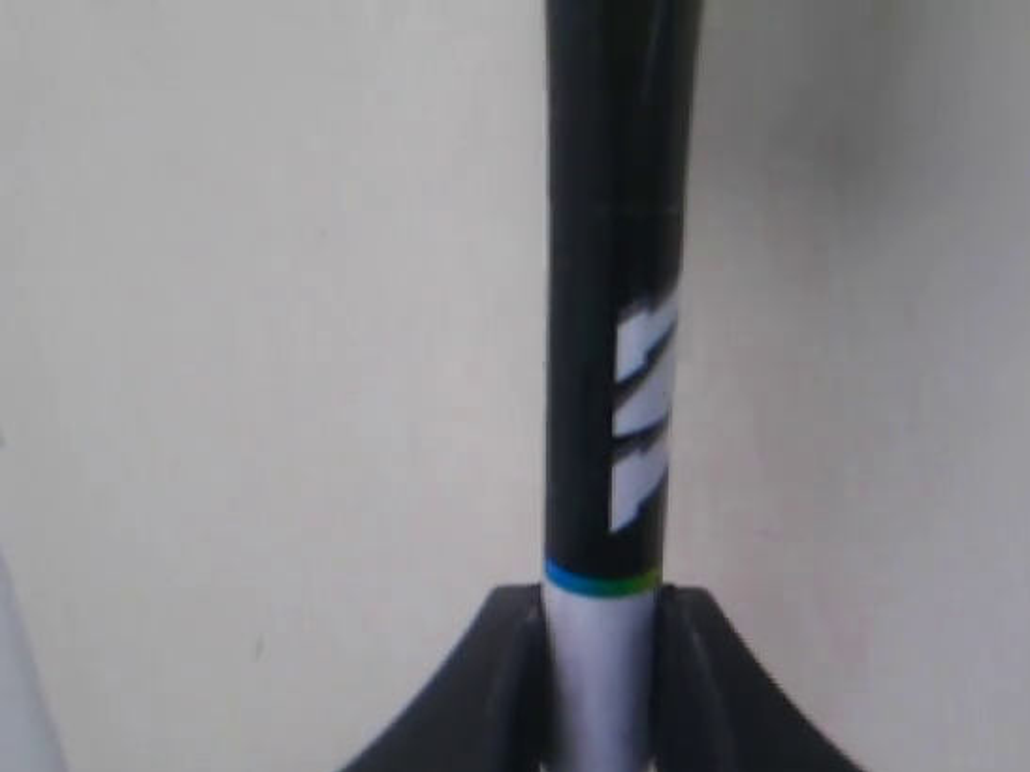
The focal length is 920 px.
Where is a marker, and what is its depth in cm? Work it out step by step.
Location: (622, 283)
Edges: (547, 451), (668, 452)
Span in the image = √((668 - 547)² + (452 - 451)²) = 121 px
Real span ≈ 1.2 cm
Distance from the camera = focal length × real span / span in the image = 920 × 1.2 / 121 = 9.1 cm
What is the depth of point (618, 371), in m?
0.09
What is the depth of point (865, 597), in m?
0.16
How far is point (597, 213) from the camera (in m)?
0.08
